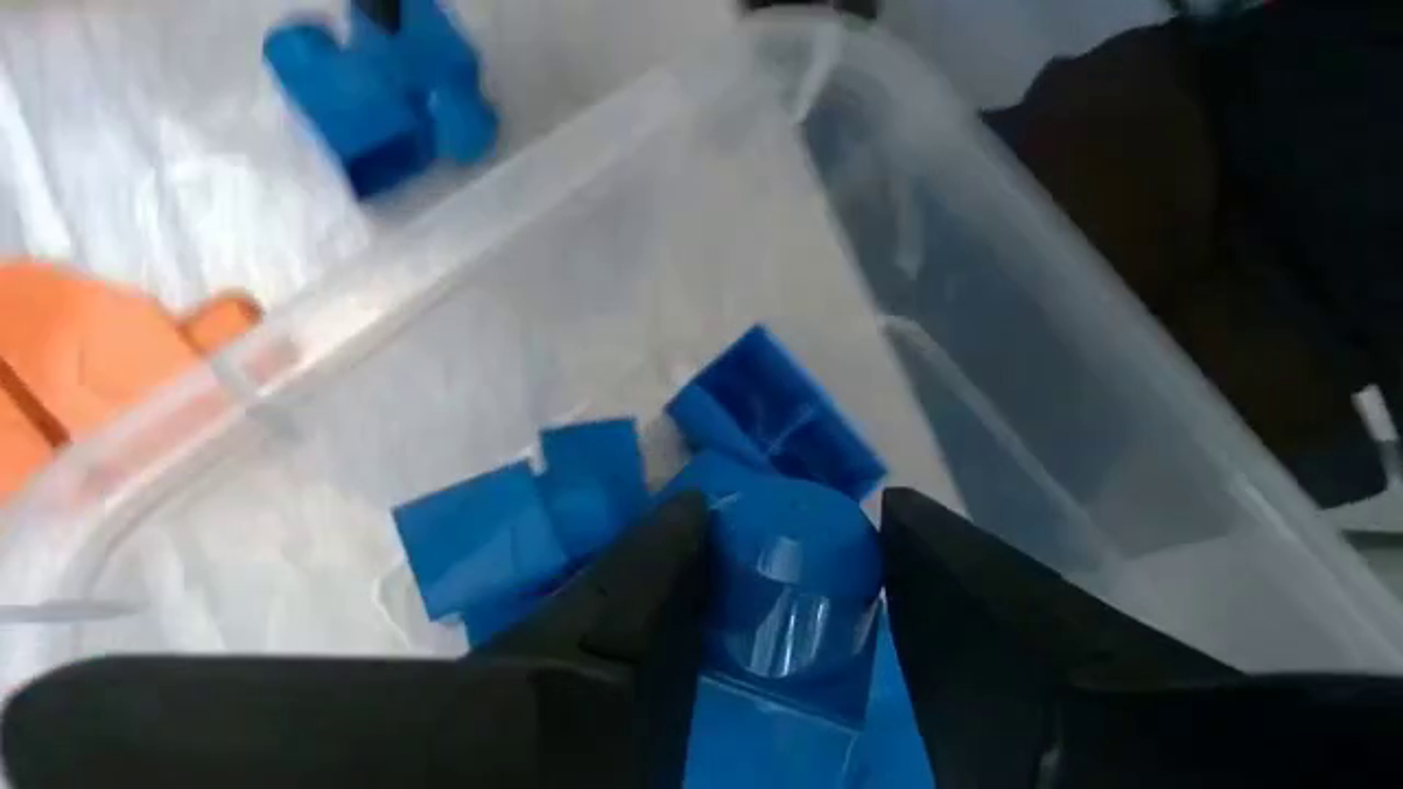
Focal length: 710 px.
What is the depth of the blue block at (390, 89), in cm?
23.5
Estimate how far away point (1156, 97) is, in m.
0.604
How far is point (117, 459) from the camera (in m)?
0.219
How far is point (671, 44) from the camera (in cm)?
31.1
